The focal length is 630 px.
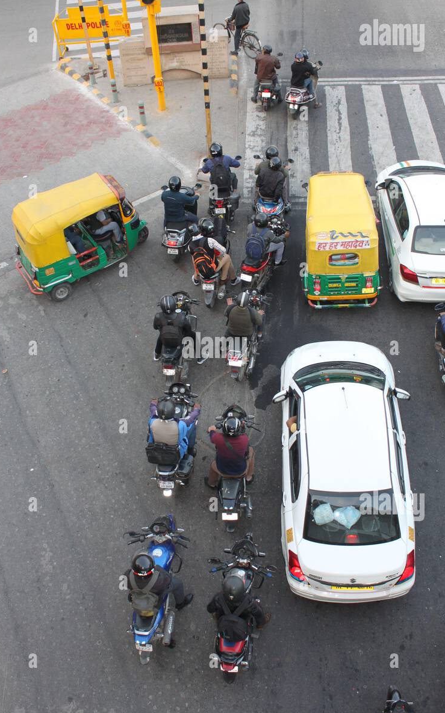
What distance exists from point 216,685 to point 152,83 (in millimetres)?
16323

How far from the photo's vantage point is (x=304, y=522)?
7.66 metres

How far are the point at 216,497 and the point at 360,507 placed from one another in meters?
2.50

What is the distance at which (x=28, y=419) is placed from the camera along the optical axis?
10453 mm

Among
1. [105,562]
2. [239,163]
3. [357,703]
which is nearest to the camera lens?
[357,703]

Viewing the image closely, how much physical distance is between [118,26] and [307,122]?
815cm

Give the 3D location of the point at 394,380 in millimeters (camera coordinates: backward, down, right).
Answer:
(-9724, 375, 2653)

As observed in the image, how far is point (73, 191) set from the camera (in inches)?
468

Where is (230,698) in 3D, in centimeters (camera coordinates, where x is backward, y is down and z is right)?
(-743, 412, 10)

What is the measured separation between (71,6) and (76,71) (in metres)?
4.69

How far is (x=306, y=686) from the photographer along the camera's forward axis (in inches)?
294

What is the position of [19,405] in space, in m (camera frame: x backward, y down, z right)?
(-10.68, 0.84, -3.48)

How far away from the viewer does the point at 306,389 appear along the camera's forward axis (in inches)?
350

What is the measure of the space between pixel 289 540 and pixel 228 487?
121 centimetres

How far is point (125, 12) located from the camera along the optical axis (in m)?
20.6

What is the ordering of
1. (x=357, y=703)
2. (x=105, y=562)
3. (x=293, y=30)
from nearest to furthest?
(x=357, y=703) → (x=105, y=562) → (x=293, y=30)

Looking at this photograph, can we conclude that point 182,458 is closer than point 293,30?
Yes

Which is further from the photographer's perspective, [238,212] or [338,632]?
[238,212]

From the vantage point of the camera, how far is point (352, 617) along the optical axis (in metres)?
8.02

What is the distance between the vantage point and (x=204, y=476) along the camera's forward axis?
956 cm

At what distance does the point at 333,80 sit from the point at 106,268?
9.44 m

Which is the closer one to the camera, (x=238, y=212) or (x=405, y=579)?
(x=405, y=579)

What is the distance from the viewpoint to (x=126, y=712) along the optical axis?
7.39 m
